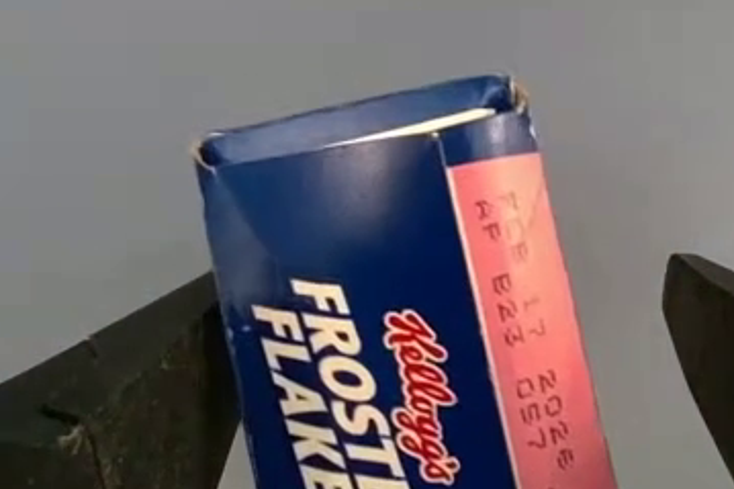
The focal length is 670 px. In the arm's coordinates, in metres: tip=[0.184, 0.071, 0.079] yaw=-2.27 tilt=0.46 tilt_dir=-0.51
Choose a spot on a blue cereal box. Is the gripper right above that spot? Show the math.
Blue cereal box: pixel (424, 428)
Where the gripper would land: (480, 288)
Gap right in the image: about -0.007 m
Gap up in the image: about -0.012 m
Image right, in the arm's axes = (cos(yaw), sin(yaw)) = (cos(-2.27), sin(-2.27)) = (-0.644, -0.765)
Image up, in the arm's axes = (-sin(yaw), cos(yaw)) = (0.765, -0.644)
Move = gap right * image right + gap up * image up = -0.007 * (-0.644, -0.765) + (-0.012) * (0.765, -0.644) = (-0.005, 0.013) m
Target = tip + move = (0.184, 0.071) + (-0.005, 0.013) = (0.179, 0.084) m
Distance to move = sqrt((-0.005)^2 + 0.013^2) = 0.014 m
Lined up (within 0.02 m)? 0.014 < 0.02, so yes
